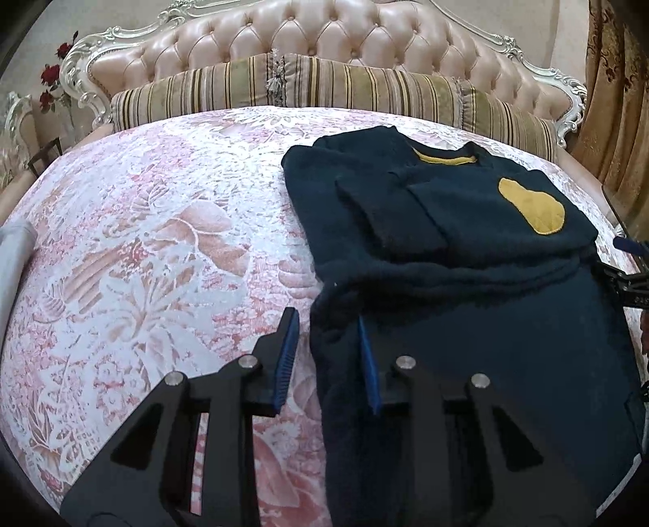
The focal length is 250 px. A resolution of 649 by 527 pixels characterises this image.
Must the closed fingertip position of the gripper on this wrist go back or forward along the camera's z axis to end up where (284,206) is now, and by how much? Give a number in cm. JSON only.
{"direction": "forward", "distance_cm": 5.7}

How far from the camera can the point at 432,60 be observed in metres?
0.58

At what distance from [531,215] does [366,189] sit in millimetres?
157

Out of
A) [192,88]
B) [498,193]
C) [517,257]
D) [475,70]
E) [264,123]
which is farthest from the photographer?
[475,70]

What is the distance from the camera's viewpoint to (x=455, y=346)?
113 millimetres

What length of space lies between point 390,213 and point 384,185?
0.03 metres

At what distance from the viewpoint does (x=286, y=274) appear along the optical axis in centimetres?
14.9

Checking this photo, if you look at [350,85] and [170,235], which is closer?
[170,235]

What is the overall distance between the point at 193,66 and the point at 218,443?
889 mm

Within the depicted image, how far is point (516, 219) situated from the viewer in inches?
6.33

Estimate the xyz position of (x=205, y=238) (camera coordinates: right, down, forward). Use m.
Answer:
(-0.086, -0.011, 0.161)

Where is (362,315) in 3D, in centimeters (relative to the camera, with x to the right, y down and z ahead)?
(1.6, 2.9, 11.4)

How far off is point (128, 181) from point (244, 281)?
205 mm

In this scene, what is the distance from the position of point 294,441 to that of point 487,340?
0.374 ft

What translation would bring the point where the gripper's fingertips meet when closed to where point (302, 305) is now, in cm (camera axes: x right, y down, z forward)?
(-1.4, -0.6, 0.6)

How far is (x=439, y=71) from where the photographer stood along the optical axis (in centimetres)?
60.1

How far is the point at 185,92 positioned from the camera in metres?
0.48

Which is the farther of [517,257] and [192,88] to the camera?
[192,88]

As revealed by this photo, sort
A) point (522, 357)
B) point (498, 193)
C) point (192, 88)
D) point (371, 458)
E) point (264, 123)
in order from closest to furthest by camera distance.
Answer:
point (371, 458) < point (522, 357) < point (498, 193) < point (264, 123) < point (192, 88)

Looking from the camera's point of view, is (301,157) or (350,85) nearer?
(301,157)

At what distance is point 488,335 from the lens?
0.379ft

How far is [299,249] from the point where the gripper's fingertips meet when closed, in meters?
0.05

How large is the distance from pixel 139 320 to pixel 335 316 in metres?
0.12

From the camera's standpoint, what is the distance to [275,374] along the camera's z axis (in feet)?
0.24

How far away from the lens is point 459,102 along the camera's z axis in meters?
0.57

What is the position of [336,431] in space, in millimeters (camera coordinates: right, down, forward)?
(3, 77, 88)

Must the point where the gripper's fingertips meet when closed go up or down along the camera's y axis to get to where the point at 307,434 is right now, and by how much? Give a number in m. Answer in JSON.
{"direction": "down", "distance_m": 0.048}
